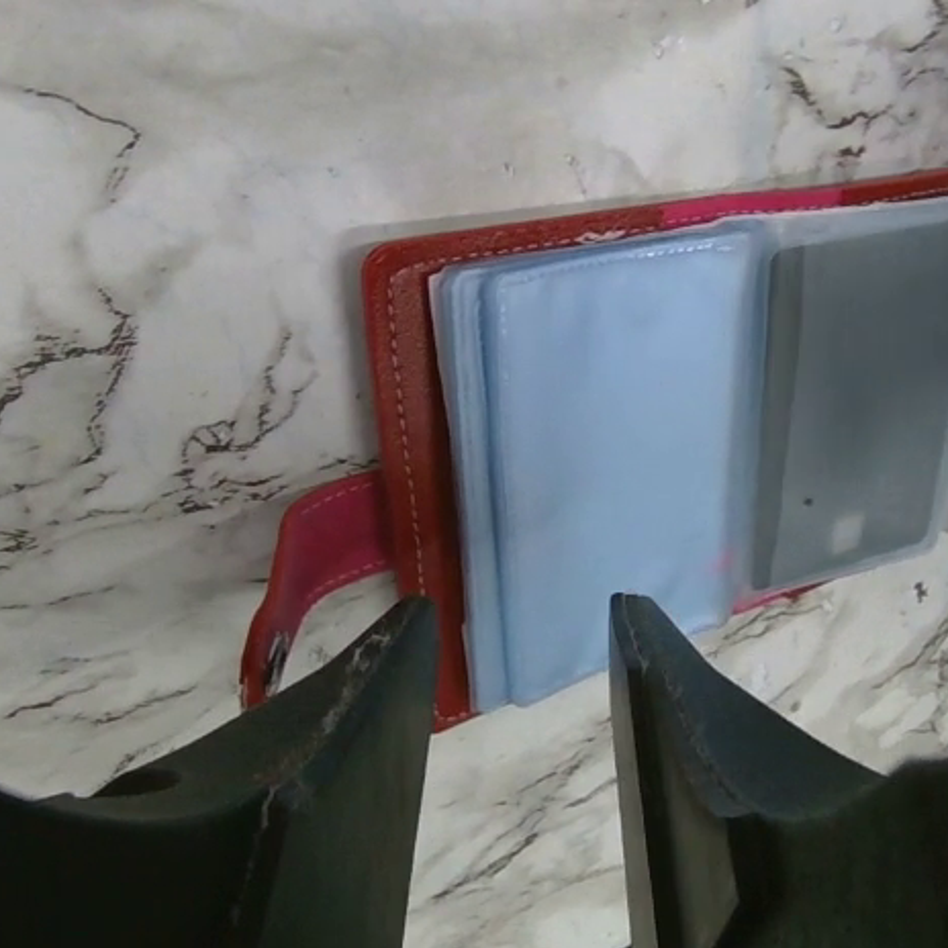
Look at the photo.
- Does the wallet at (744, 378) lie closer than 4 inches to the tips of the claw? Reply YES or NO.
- YES
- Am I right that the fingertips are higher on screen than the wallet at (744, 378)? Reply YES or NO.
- NO
